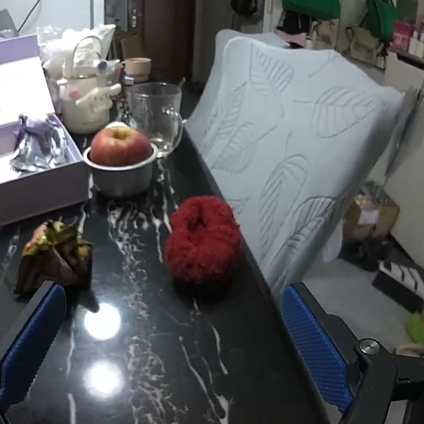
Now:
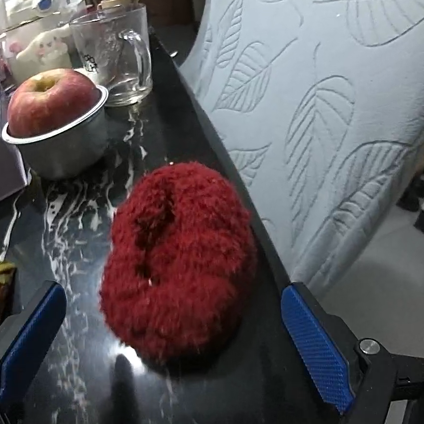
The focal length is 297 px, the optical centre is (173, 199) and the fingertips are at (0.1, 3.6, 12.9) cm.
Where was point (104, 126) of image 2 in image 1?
[151, 169]
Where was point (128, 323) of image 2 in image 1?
[185, 260]
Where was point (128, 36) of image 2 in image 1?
[170, 111]
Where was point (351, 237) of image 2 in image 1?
[298, 258]
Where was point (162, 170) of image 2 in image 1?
[195, 197]
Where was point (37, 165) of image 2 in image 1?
[103, 186]
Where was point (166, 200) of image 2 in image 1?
[200, 212]
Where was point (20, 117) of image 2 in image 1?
[106, 153]
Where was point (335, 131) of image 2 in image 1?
[293, 190]
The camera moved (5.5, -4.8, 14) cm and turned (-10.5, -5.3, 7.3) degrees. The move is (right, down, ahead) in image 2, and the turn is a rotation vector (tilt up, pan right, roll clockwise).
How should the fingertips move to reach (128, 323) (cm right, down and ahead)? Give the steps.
In image 1: (185, 260)
Lens distortion: large, but it mostly cancels out here
Without the rotation = (185, 260) rotated by (10.5, 5.3, -7.3) degrees = (216, 201)
Parallax in y = 201 − 323 = -122 px
Pixels from centre = 201 − 199 = 2 px
Depth = (focal length × move down − pixels from centre × move ahead) ÷ parallax = (297 × (-4.8) − 2 × 14) ÷ (-122) = (-1425.6 − 28) ÷ (-122) = -1453.6 ÷ (-122) = 11.9 cm
Right of the camera ≈ -2.0 cm
Down from the camera ≈ 5.3 cm
Offset = (right, down, depth) − fingertips = (-2.0, 5.3, 11.9) − (0.1, 3.6, 12.9) = (-2.1, 1.7, -1.0) cm
Would the fingertips close on that exact spot? maybe
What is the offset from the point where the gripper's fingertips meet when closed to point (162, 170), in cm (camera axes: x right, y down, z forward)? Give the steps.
In image 1: (195, 197)
Lens distortion: small
Without the rotation = (195, 197) rotated by (10.5, 5.3, -7.3) degrees = (220, 137)
Parallax in x = 220 − 162 = 58 px
Pixels from centre = 220 − 173 = 47 px
Depth = (focal length × move right − pixels from centre × move ahead) ÷ parallax = (297 × 5.5 − 47 × 14) ÷ 58 = (1633.5 − 658) ÷ 58 = 975.5 ÷ 58 = 16.8 cm
Right of the camera = (x − centre x) × depth ÷ focal length = (162 − 173) × 16.8 ÷ 297 = -0.6 cm
Down from the camera = (y − centre y) × depth ÷ focal length = (170 − 199) × 16.8 ÷ 297 = -1.6 cm
Offset = (right, down, depth) − fingertips = (-0.6, -1.6, 16.8) − (0.1, 3.6, 12.9) = (-0.7, -5.2, 3.9) cm
Would the fingertips close on that exact spot? no
